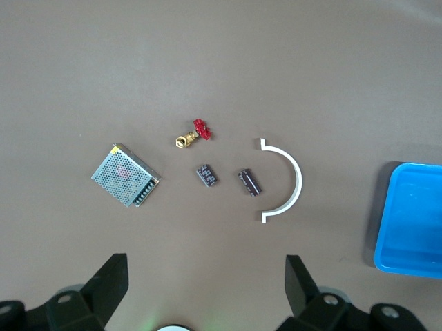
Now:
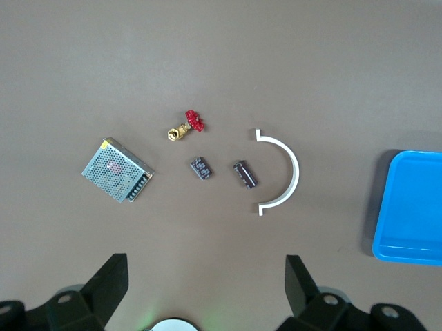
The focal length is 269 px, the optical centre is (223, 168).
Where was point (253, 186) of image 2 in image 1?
[257, 194]
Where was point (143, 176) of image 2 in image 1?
[151, 181]
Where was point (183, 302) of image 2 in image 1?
[184, 308]
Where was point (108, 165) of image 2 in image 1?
[117, 170]
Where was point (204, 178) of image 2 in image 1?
[210, 185]
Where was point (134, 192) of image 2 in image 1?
[141, 196]
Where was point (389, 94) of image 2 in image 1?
[390, 108]
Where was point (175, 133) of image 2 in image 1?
[183, 140]
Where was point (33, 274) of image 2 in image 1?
[38, 276]
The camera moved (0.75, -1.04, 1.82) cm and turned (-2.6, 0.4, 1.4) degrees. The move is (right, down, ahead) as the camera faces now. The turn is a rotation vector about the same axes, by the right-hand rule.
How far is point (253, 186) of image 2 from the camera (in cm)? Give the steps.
Same point in image 1: (257, 194)
Lens distortion: small
Corrected for the turn = (257, 194) rotated by (2.6, -0.4, -1.4) degrees = (255, 181)
Parallax in y = 181 - 186 = -5 px, too small to triangulate
Depth ≈ 59.9 cm
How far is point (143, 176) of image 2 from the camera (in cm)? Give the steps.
Same point in image 1: (151, 181)
Lens distortion: small
Corrected for the turn = (151, 181) rotated by (2.6, -0.4, -1.4) degrees = (149, 171)
Parallax in x = 149 - 143 = 6 px, too small to triangulate
Depth ≈ 60.2 cm
